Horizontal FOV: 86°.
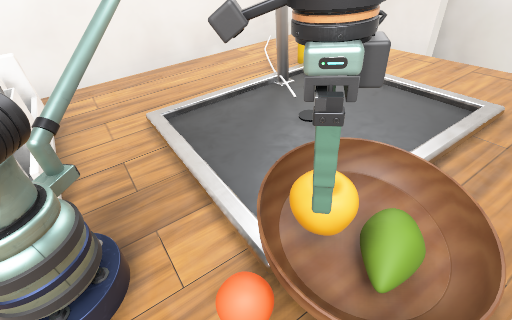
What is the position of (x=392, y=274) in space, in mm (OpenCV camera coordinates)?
(174, 146, 351)

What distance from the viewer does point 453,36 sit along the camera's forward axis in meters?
1.587

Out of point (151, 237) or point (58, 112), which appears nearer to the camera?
point (58, 112)

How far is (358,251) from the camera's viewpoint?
433 mm

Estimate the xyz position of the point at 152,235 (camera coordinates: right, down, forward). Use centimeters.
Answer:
(-19.6, 14.3, 52.2)

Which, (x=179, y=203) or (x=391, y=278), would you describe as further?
(x=179, y=203)

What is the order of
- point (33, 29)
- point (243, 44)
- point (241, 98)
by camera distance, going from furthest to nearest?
point (243, 44), point (33, 29), point (241, 98)

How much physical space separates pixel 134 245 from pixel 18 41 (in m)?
1.186

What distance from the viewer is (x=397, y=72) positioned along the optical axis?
107.1cm

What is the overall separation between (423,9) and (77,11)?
1.636 metres

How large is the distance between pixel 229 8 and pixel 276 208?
13.62 inches

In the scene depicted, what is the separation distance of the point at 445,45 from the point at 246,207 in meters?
1.775

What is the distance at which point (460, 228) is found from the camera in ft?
1.457

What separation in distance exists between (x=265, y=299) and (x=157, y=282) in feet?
0.698

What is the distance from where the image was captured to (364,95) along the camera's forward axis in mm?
920

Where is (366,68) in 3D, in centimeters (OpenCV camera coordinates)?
(8.4, -6.9, 20.9)

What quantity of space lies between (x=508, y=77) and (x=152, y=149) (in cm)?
120.8

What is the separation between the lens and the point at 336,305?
1.234ft

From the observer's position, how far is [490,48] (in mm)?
1469

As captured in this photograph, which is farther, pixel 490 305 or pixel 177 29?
pixel 177 29

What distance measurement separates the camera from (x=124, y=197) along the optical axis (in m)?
0.614

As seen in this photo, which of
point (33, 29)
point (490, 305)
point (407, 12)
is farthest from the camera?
point (407, 12)

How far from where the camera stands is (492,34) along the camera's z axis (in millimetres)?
1440
